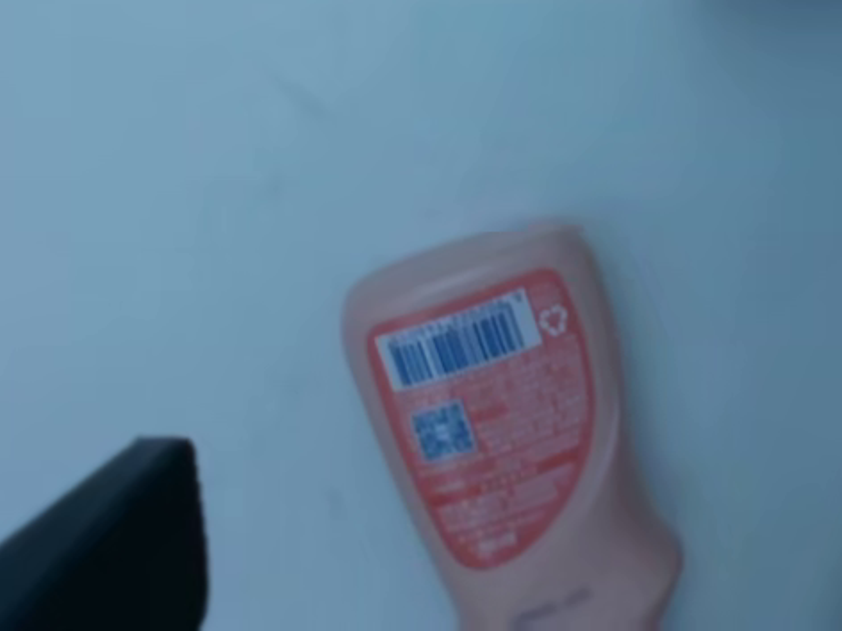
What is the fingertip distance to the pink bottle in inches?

Around 3.7 inches, I'd say.

